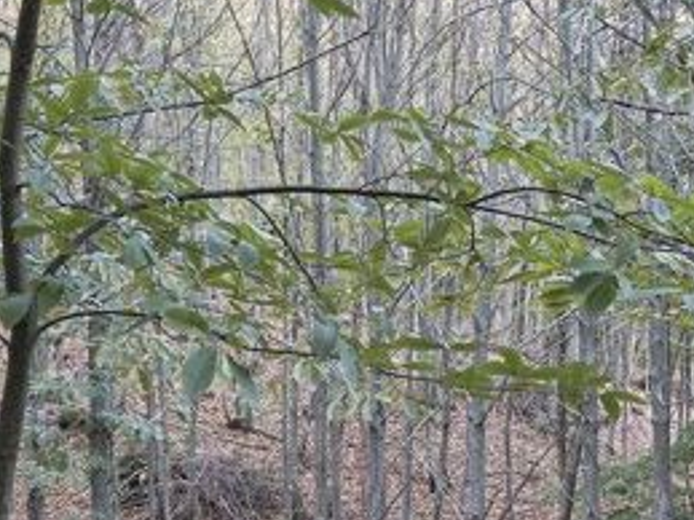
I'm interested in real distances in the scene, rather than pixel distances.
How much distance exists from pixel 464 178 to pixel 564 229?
1.20 ft

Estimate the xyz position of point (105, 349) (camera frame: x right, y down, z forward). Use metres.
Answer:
(-1.08, 0.41, 5.98)

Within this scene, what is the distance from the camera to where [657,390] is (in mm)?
13158

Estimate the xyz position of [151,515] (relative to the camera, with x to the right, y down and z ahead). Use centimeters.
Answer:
(-293, 385, 1979)

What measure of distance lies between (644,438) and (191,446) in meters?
12.0

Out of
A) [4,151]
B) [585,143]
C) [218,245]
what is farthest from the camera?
[585,143]

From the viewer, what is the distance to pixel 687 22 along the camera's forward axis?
24.0ft

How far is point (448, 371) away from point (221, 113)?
1.33 meters

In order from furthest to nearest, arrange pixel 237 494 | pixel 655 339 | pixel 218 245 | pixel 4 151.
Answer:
pixel 237 494 > pixel 655 339 > pixel 4 151 > pixel 218 245

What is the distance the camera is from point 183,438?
2073 centimetres

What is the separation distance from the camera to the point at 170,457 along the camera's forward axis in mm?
20701

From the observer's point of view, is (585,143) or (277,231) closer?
(277,231)

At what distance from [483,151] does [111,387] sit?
8749 mm

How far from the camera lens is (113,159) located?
3.31 meters

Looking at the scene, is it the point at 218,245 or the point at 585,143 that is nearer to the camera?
the point at 218,245

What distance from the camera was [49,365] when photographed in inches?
587

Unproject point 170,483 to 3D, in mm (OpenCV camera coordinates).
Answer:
(-2650, 3368, 19813)

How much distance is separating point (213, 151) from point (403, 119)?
16.4 meters

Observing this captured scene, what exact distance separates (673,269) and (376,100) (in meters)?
11.7

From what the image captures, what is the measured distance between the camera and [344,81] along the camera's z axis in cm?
1244

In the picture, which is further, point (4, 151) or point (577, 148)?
point (577, 148)

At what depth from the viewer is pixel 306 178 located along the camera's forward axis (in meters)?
14.9

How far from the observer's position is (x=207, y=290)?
11.6 feet
